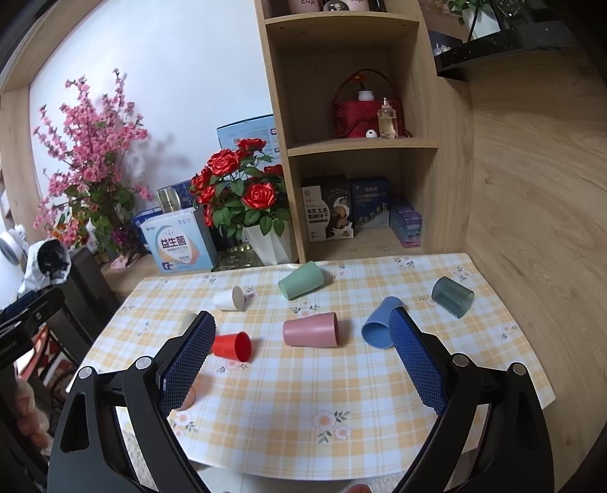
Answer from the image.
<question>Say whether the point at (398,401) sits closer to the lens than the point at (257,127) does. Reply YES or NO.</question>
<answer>YES</answer>
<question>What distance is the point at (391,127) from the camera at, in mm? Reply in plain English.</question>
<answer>The range from the camera to the point at (391,127) is 575 millimetres.</answer>
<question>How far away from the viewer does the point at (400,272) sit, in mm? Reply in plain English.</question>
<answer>Judging by eye, the point at (400,272) is 629 millimetres from the camera.</answer>
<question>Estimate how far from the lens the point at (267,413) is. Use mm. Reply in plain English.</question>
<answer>The point at (267,413) sits 339 millimetres from the camera.</answer>
